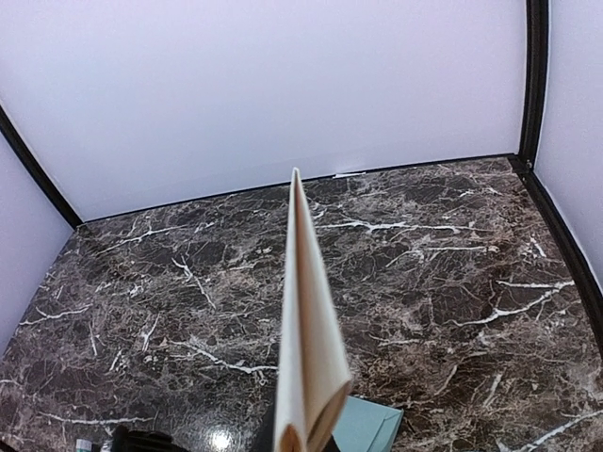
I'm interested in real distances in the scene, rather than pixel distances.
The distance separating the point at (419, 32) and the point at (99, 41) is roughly 58.6 cm.
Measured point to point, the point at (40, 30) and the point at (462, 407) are 95.2 cm apart.
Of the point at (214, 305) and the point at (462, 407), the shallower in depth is the point at (462, 407).
